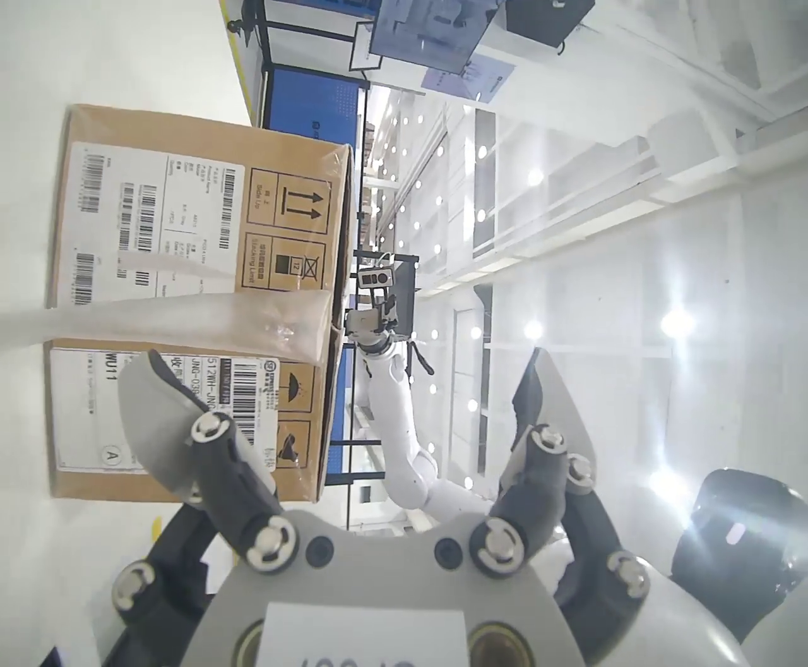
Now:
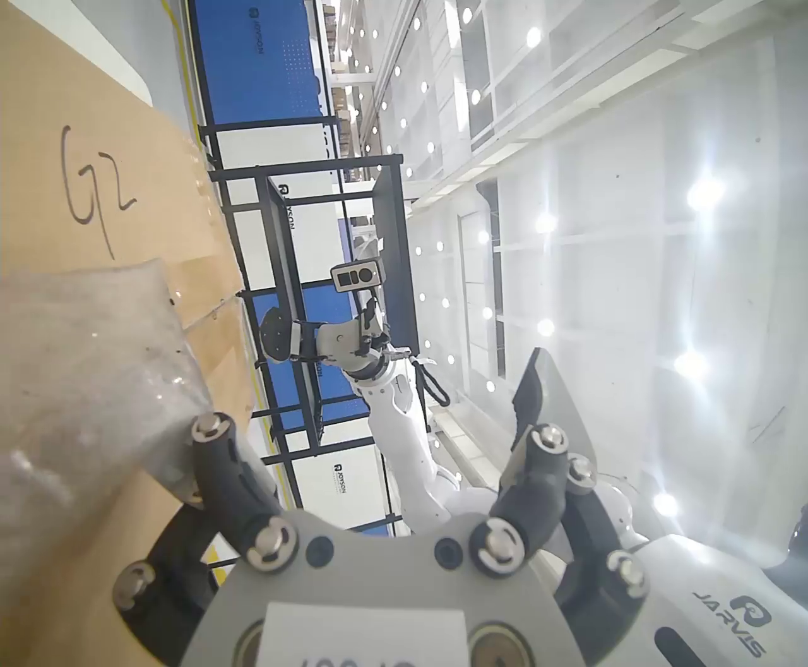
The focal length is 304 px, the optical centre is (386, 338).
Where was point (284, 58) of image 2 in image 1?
hidden
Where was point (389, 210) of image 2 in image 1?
[403, 291]
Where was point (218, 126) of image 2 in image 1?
hidden
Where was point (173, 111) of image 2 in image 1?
hidden
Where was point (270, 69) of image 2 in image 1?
hidden
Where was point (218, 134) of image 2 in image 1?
hidden
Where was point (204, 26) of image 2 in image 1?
[275, 126]
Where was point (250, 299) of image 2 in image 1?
hidden
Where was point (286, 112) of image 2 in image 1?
hidden
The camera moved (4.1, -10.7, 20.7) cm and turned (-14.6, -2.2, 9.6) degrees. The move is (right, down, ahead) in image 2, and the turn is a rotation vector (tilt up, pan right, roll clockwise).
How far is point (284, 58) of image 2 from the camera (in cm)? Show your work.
Same point in image 1: hidden, so can't triangulate
Depth by eye ≈ 238.4 cm
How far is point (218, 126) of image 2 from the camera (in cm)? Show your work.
Same point in image 1: hidden, so can't triangulate
Depth by eye ≈ 242.5 cm
